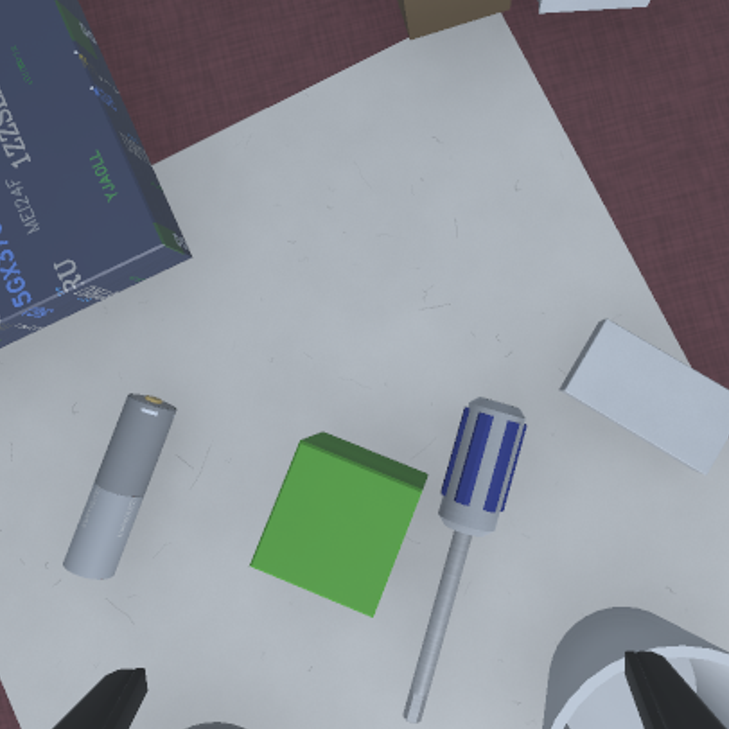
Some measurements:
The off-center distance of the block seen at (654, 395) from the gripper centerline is 8.8 centimeters right.
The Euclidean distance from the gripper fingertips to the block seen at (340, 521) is 11.3 centimeters.
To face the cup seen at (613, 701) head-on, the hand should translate 7.4 centimeters right and 10.8 centimeters down.
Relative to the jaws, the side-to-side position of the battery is 10.3 centimeters left.
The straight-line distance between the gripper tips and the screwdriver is 13.2 centimeters.
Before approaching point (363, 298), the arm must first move 1.7 centimeters left and 2.8 centimeters up.
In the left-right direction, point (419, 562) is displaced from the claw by 0.4 centimeters right.
